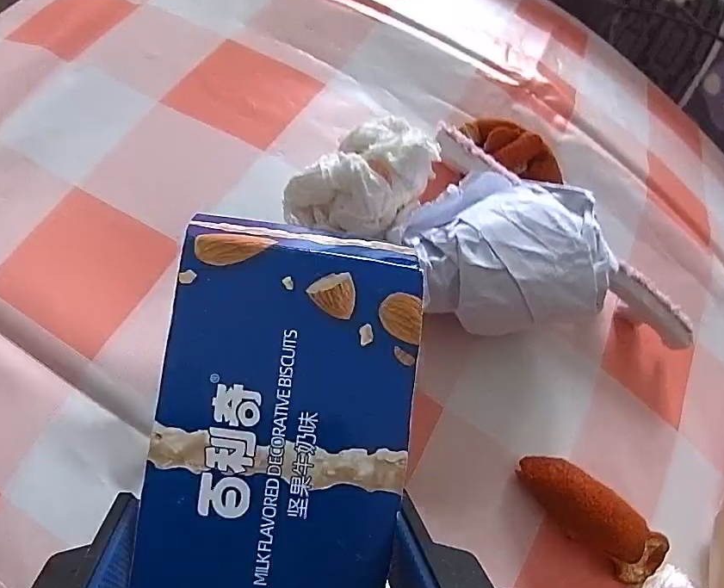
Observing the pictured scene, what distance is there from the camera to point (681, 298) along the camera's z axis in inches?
9.81

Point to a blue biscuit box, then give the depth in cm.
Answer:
(282, 442), 10.3 cm

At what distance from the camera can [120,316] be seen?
0.171 meters

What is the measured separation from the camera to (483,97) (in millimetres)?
261

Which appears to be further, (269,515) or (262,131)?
(262,131)

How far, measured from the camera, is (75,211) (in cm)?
18.5

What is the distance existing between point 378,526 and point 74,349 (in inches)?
4.80

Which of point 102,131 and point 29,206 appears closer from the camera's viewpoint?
point 29,206

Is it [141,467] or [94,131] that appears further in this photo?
[94,131]

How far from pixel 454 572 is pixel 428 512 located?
3.55 inches

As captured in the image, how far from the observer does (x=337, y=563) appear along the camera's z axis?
9.8cm

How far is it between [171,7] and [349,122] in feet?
0.400

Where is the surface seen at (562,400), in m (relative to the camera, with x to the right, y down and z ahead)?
(0.084, 0.041, 0.205)

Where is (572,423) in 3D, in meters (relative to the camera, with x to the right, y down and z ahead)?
(0.088, 0.049, 0.202)

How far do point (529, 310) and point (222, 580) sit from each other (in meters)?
0.129

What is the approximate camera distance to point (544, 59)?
0.985 feet

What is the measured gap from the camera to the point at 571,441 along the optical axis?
0.199 metres

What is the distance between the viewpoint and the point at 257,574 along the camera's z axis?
0.094 metres
